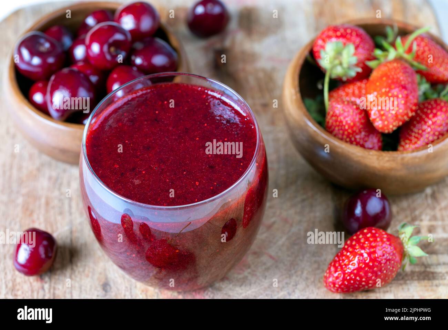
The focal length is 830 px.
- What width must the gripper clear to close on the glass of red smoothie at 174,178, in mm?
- 95 mm
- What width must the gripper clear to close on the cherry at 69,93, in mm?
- 26 mm
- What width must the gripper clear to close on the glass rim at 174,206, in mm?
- 76 mm
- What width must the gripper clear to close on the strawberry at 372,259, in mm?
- 28 mm
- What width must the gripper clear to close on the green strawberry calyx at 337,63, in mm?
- 22 mm
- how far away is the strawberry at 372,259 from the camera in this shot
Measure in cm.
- Around 39.1 cm.
